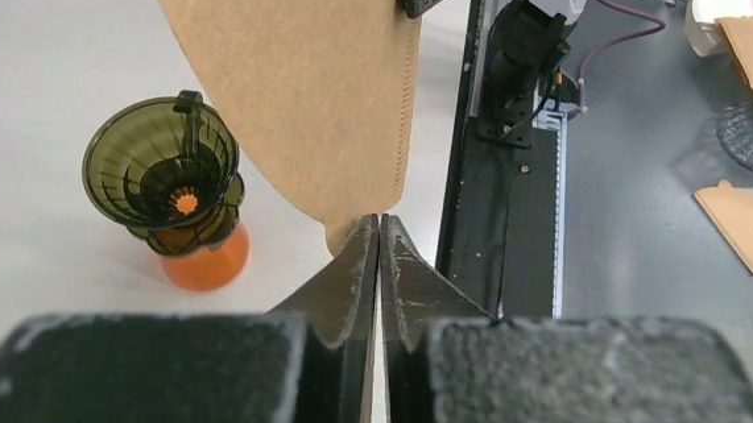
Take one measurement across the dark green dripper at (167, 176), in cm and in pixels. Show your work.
Physical span ≈ 12.3 cm
Endpoints: (122, 109), (213, 245)
Span in the image = sqrt((213 - 122)^2 + (245 - 109)^2) = 164 px
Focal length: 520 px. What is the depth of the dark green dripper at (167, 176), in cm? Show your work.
Distance = focal length * physical span / span in the image = 520 * 12.3 / 164 = 39.0 cm
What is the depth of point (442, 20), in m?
0.746
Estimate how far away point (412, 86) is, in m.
0.170
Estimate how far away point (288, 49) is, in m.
0.104
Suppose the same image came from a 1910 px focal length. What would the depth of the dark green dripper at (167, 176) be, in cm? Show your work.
Distance = focal length * physical span / span in the image = 1910 * 12.3 / 164 = 143.2 cm
